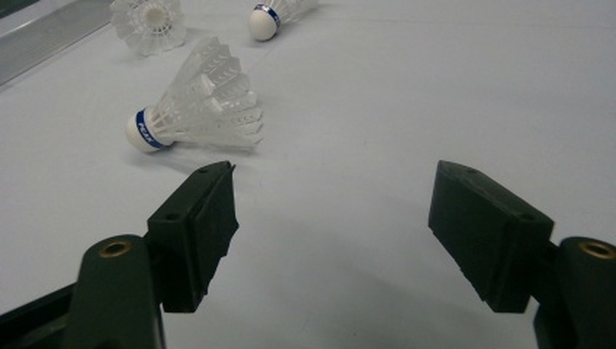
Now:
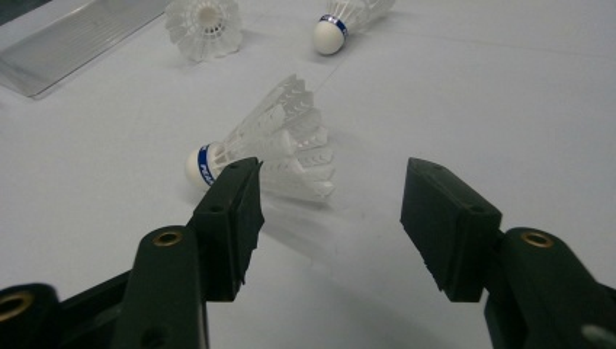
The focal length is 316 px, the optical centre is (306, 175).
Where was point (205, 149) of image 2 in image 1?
[141, 111]
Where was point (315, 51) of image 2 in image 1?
[253, 39]
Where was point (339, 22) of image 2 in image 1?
[270, 10]
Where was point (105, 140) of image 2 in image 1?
[54, 125]
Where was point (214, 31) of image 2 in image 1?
[162, 30]
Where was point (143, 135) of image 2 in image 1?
[91, 118]
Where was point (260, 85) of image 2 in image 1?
hidden
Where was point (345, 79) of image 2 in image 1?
[277, 58]
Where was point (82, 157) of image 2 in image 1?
[30, 141]
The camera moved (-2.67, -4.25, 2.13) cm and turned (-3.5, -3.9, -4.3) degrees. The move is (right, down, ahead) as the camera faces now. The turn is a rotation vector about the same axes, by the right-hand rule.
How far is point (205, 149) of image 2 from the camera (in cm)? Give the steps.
Same point in image 1: (141, 111)
Lens distortion: small
With the camera's turn undone = (141, 111) rotated by (3.5, 3.9, 4.3) degrees = (171, 82)
Parallax in y = 82 - 149 = -67 px
Pixels from centre = 82 - 175 = -93 px
Depth = (focal length * move down - pixels from centre * move ahead) / parallax = (316 * (-4.25) - (-93) * 2.13) / (-67) = (-1343 - (-198.09)) / (-67) = -1144.91 / (-67) = 17.1 cm
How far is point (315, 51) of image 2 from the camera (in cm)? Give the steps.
Same point in image 1: (253, 39)
Lens distortion: small
With the camera's turn undone = (253, 39) rotated by (3.5, 3.9, 4.3) degrees = (285, 14)
Parallax in y = 14 - 51 = -37 px
Pixels from centre = 14 - 175 = -161 px
Depth = (focal length * move down - pixels from centre * move ahead) / parallax = (316 * (-4.25) - (-161) * 2.13) / (-37) = (-1343 - (-342.93)) / (-37) = -1000.07 / (-37) = 27.0 cm
